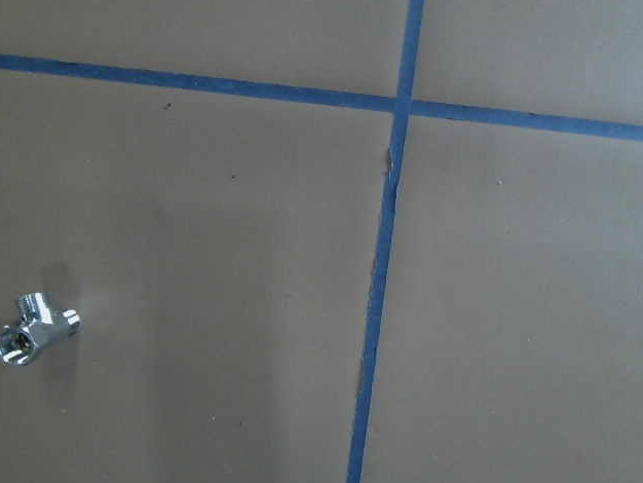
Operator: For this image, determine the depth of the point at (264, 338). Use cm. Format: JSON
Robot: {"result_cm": 34.0}
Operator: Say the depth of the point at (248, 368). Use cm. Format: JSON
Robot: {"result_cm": 34.2}
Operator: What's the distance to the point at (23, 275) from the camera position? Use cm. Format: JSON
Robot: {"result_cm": 34.0}
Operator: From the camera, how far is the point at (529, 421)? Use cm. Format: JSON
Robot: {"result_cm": 34.0}
